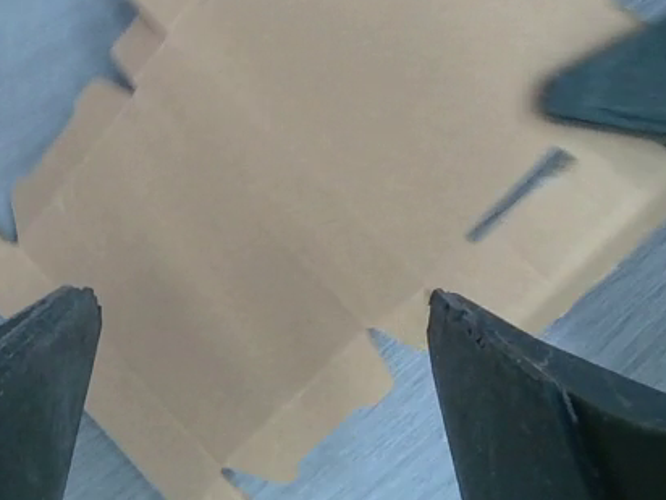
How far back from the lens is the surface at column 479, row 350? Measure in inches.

Depth: 4.6 inches.

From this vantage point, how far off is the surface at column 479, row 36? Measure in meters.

The depth is 0.206 meters.

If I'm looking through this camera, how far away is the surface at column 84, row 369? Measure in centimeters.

It's 13.7 centimeters away.

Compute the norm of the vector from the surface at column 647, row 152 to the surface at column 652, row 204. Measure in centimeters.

Close to 1.6 centimeters.

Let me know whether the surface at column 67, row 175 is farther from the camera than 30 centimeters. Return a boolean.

false

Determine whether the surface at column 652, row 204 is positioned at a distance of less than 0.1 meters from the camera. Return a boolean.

false

